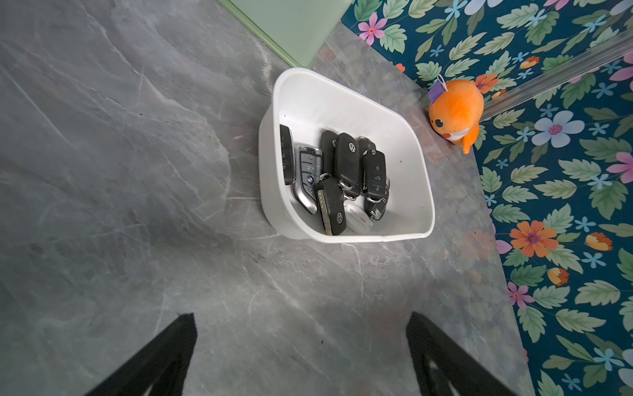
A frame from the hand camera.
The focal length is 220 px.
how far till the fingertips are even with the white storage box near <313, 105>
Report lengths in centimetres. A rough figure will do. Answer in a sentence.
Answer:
Moving straight along its axis, the tool tip reaches the level of the white storage box after 22 cm.
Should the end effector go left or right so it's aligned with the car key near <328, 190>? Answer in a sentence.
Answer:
Compared with the jaws, the car key near <328, 190> is off to the right.
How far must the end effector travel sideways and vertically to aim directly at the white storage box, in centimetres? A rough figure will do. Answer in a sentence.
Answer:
The horizontal and vertical correction to target the white storage box is 1 cm to the right and 6 cm up.
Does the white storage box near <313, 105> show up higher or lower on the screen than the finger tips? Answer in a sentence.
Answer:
In the 2D image, the white storage box near <313, 105> appears higher than the finger tips.
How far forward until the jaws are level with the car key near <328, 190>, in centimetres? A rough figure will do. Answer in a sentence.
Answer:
Along where the gripper points, the separation between its tips and the car key near <328, 190> is 17 cm.
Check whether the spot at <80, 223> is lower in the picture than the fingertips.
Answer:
No.
